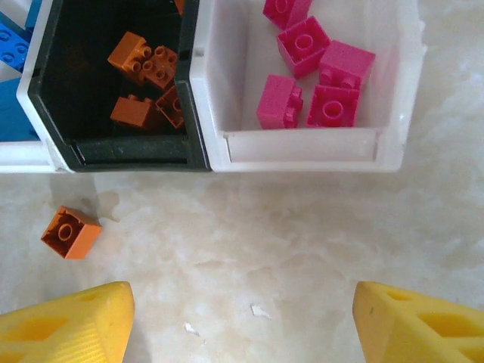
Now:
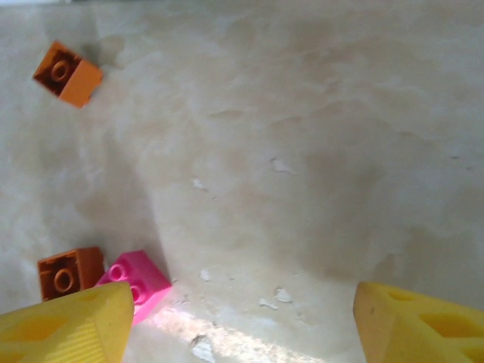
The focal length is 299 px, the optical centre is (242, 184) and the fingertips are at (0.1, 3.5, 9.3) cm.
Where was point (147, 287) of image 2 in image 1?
out of view
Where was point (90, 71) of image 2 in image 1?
[91, 229]
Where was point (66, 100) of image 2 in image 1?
[72, 258]
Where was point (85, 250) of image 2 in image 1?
out of view
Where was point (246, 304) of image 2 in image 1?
out of view
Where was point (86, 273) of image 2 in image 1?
out of view
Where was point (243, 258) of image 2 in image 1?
out of view
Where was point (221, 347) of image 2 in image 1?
out of view
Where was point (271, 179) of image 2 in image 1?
[252, 323]
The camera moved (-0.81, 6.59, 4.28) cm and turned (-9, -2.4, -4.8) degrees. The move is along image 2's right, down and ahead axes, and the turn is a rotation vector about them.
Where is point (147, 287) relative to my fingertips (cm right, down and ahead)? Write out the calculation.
Same point in image 1: out of view, so can't triangulate
Estimated depth ≈ 16.5 cm
Right of the camera = (x − centre x) × depth / focal length = (147 − 242) × 16.5 / 299 = -5.2 cm
Down from the camera = (y − centre y) × depth / focal length = (287 − 184) × 16.5 / 299 = 5.7 cm
From the fingertips = (right, down, depth) − fingertips = (-5.2, 5.7, 16.5) − (0.1, 3.5, 9.3) = (-5.3, 2.2, 7.2) cm
Would the fingertips close on that exact spot? no
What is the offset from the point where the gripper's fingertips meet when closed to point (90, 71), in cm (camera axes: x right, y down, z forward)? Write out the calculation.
Same point in image 1: (91, 229)
Lens distortion: small
With the camera's turn undone = (91, 229) rotated by (9, 2.4, 4.8) degrees = (106, 169)
Shift in y = 169 − 71 = 98 px
Pixels from centre = 169 − 184 = -15 px
Depth = (focal length × move down − pixels from centre × move ahead) / shift = (299 × 6.59 − (-15) × 4.28) / 98 = (1970.41 − (-64.2)) / 98 = 2034.61 / 98 = 20.8 cm
Right of the camera ≈ -10.8 cm
Down from the camera ≈ -8.0 cm
From the fingertips = (right, down, depth) − fingertips = (-10.8, -8.0, 20.8) − (0.1, 3.5, 9.3) = (-10.9, -11.5, 11.5) cm
Would the fingertips close on that exact spot? no
